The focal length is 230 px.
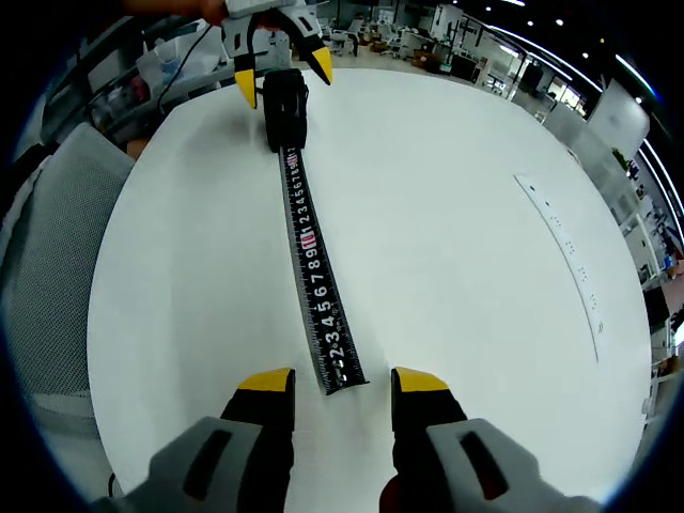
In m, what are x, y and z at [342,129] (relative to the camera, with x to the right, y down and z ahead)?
(-0.005, -0.169, 0.249)

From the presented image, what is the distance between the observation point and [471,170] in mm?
236

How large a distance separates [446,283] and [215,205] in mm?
215

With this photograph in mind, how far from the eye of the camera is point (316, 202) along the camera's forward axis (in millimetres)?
190

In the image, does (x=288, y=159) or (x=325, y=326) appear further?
(x=288, y=159)

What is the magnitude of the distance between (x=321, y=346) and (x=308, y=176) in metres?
0.155

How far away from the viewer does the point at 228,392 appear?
118 millimetres

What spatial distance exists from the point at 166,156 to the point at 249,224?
22.9cm

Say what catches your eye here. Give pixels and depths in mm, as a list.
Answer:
- blade (313, 266): 152 mm

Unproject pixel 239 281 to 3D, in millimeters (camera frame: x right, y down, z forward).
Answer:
(-78, 13, 153)

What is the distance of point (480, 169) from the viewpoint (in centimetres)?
24.0

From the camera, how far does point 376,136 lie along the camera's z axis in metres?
0.247

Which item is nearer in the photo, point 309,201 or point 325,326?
point 325,326

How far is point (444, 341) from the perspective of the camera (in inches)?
5.66

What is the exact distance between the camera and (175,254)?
0.159m

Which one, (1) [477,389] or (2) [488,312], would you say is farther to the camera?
(2) [488,312]

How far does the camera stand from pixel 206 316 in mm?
139

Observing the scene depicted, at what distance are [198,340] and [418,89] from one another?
56.5cm
